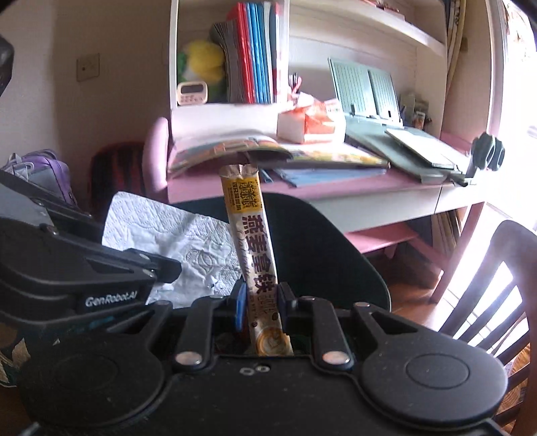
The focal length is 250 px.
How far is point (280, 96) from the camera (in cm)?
58.5
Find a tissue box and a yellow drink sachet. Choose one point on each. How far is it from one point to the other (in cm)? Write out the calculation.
Tissue box: at (308, 123), depth ~ 44.4 cm
Yellow drink sachet: at (250, 234), depth ~ 12.6 cm
Gap across the image ~ 22.2 cm
Depth gap = 44.4 - 12.6 = 31.8 cm
Total distance = sqrt(gap across the image**2 + depth gap**2) = sqrt(22.2**2 + 31.8**2) = 38.8 cm
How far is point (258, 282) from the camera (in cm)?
12.7
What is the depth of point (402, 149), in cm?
50.1
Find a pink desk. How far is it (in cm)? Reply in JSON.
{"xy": [335, 186], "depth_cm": 35.1}
